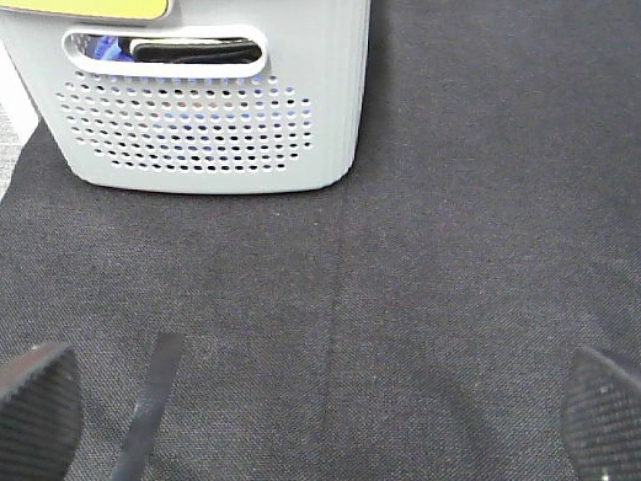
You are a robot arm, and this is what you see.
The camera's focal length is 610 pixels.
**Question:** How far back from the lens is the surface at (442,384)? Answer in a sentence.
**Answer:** The camera sees the surface at (442,384) at a depth of 36.5 centimetres.

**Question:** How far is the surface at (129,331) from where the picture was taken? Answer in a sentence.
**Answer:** The surface at (129,331) sits 40.1 centimetres from the camera.

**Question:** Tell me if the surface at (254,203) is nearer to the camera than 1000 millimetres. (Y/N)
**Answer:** Y

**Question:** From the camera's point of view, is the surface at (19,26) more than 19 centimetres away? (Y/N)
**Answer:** Y

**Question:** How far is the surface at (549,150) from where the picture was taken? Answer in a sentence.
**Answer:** The depth of the surface at (549,150) is 47.9 centimetres.

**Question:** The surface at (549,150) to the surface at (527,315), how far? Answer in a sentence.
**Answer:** The distance from the surface at (549,150) to the surface at (527,315) is 15.5 centimetres.

